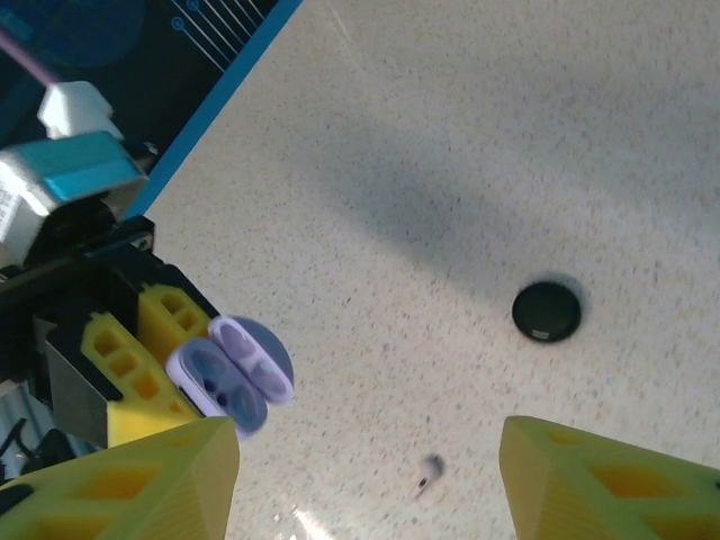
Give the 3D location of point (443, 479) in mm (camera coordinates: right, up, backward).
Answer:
(62, -155, -330)

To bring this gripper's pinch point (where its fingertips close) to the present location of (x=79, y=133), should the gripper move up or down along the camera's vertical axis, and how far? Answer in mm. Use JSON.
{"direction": "up", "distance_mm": 87}

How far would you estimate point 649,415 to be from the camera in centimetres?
28.8

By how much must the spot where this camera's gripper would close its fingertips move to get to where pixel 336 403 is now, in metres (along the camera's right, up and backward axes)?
(-0.023, -0.081, -0.301)

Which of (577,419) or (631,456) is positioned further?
(577,419)

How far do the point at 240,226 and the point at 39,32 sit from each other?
0.347 meters

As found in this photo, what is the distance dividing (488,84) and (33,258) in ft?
1.394

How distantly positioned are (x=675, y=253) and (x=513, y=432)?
1.013 ft

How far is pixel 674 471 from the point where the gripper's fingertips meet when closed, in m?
0.054

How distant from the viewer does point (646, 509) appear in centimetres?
5.8

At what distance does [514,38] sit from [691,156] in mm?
220

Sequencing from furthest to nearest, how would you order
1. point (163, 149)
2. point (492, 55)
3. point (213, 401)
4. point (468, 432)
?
point (163, 149), point (492, 55), point (468, 432), point (213, 401)

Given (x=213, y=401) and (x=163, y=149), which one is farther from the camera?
(x=163, y=149)

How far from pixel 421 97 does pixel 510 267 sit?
0.763 ft

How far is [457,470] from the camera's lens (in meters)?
0.328

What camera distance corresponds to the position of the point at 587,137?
38.1 centimetres

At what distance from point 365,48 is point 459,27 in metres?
0.125

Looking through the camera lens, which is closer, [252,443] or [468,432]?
[468,432]

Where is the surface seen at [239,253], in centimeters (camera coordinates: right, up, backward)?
(-14.6, 2.5, -52.6)

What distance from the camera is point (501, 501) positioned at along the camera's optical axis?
1.011ft

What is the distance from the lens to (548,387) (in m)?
0.322

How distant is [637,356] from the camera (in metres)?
0.304

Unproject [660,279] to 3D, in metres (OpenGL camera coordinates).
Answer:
(0.216, -0.004, -0.315)

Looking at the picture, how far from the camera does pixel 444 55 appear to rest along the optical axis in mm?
496

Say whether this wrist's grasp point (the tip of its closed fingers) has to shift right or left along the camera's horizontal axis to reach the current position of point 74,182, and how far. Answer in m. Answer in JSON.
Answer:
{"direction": "left", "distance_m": 0.096}

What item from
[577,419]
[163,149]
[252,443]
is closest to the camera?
[577,419]

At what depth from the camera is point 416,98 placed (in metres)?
0.491
